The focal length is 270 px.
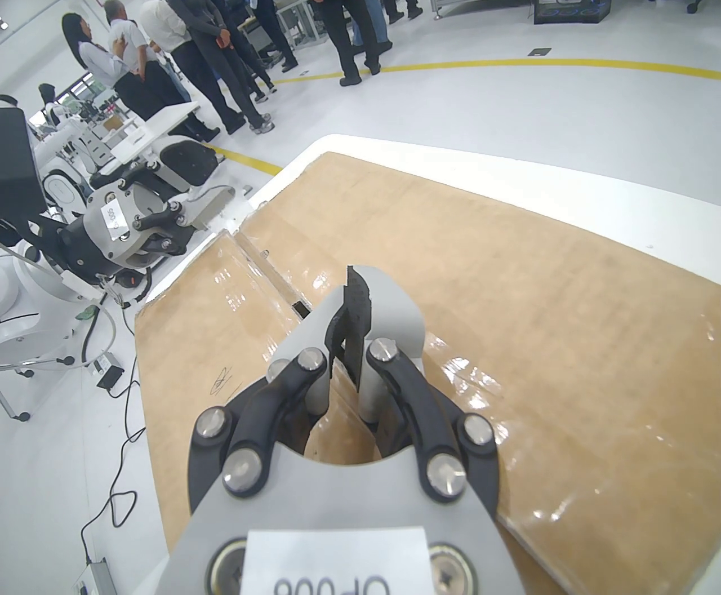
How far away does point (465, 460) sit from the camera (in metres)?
0.062

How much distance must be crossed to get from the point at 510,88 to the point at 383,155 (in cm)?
177.9

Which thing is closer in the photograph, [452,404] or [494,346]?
[452,404]

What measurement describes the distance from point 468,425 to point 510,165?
0.418m

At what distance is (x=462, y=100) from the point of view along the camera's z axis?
1716mm

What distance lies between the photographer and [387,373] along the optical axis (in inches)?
3.13

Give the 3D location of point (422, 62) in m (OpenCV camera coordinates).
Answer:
(0.667, -1.971, 2.249)

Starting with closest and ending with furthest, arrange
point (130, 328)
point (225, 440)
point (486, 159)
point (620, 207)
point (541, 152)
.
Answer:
point (225, 440) → point (620, 207) → point (486, 159) → point (541, 152) → point (130, 328)

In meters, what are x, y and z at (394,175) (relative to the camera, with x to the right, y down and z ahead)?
(0.034, -0.081, 0.193)

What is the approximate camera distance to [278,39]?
3347mm

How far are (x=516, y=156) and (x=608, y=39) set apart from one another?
4.704 ft

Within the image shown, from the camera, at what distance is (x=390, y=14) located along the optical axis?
123.41 inches

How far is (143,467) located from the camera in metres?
1.040

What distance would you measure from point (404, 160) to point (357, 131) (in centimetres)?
175.2

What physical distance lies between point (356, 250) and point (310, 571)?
14.4 cm

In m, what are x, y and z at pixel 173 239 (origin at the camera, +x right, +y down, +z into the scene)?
(-0.153, -0.042, 0.236)

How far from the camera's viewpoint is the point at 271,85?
3.158 m

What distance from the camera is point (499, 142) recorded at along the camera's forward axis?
4.533 ft

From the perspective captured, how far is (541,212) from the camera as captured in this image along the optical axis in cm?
30.9

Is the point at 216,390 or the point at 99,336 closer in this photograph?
the point at 216,390

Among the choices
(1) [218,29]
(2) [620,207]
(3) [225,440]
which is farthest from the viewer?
(1) [218,29]
